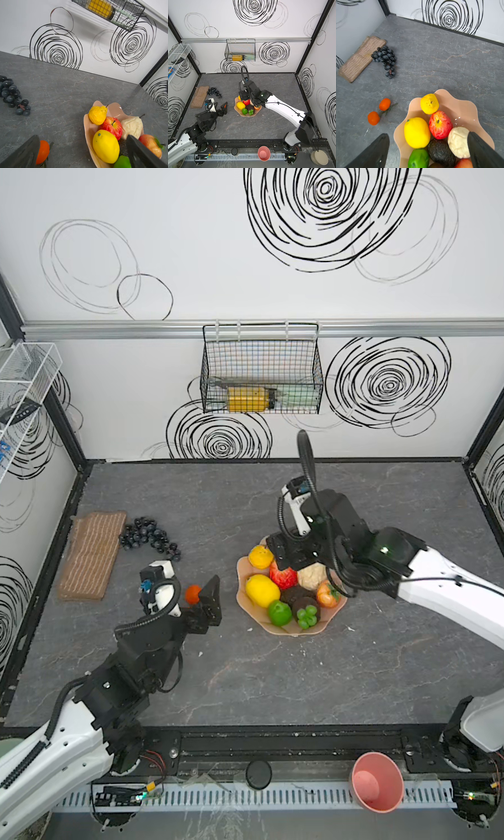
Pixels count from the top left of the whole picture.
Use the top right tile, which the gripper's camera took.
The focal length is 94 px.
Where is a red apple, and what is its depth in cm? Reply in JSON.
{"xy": [439, 126], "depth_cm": 24.8}
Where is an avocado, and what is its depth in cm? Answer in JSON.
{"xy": [440, 151], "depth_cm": 23.6}
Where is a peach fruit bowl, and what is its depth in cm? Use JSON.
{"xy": [464, 101], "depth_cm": 28.0}
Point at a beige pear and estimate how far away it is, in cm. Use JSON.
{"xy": [457, 141], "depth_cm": 22.0}
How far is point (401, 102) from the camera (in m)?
0.364
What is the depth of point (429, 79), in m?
0.389
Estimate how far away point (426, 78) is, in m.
0.392
